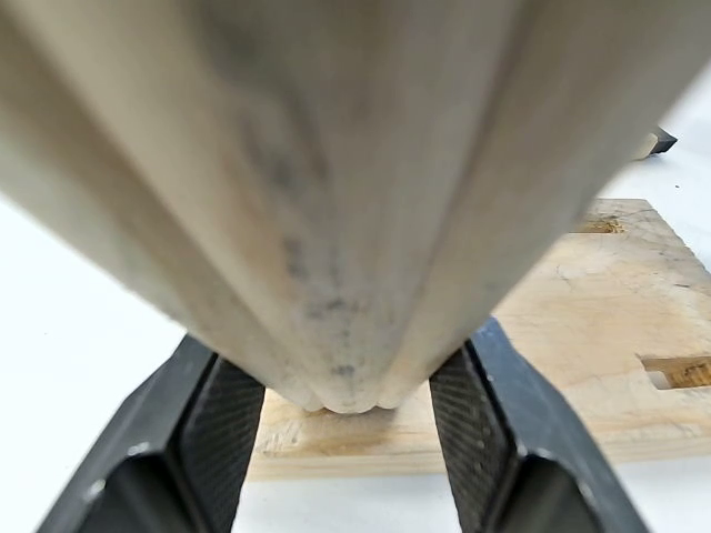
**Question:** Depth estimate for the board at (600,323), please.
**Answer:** Around 0.120 m.

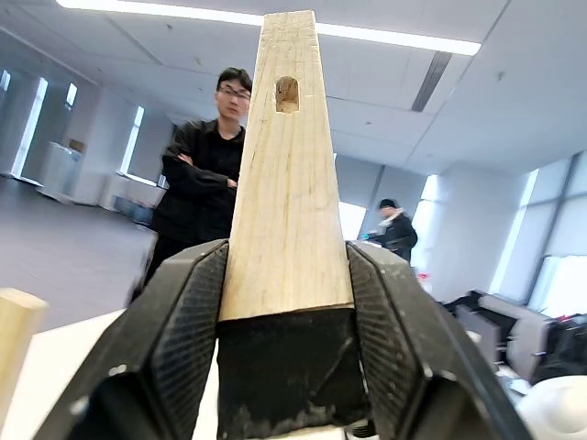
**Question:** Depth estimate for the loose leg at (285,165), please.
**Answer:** Around 0.113 m.

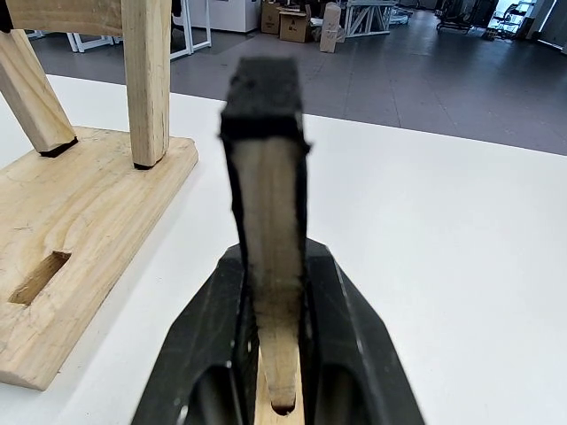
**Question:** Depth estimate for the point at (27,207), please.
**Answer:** Around 0.187 m.

